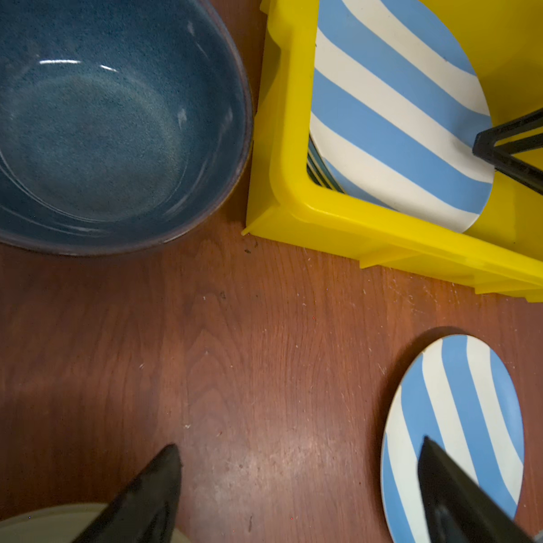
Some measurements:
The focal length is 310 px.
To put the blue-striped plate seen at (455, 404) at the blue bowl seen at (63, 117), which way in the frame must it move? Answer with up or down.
Up
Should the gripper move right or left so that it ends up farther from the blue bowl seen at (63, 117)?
Right
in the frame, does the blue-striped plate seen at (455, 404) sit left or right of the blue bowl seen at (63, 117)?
Right
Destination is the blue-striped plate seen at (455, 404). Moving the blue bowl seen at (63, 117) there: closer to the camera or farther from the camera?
Farther
